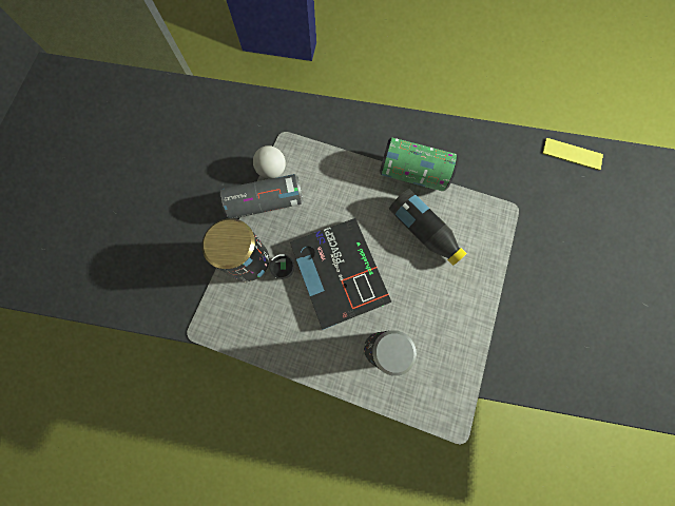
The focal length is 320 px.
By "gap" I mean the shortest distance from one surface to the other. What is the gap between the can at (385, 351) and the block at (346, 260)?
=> approximately 1.4 in
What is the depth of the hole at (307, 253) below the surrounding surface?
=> approximately 0.2 in
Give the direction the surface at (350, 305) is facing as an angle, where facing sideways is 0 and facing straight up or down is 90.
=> approximately 90°
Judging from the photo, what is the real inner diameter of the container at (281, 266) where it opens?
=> approximately 1.5 in
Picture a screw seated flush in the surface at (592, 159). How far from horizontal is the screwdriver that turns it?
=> approximately 90°
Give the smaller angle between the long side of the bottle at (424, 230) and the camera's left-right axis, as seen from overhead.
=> approximately 49°
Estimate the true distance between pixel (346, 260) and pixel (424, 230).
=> approximately 5.4 in
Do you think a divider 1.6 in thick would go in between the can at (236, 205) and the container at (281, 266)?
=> yes
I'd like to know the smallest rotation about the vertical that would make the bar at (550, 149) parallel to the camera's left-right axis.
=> approximately 19°
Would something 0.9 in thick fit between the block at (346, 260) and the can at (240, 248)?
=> yes
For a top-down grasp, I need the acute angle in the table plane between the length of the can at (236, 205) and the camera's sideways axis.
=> approximately 13°
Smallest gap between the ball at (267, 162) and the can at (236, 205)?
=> approximately 0.3 in
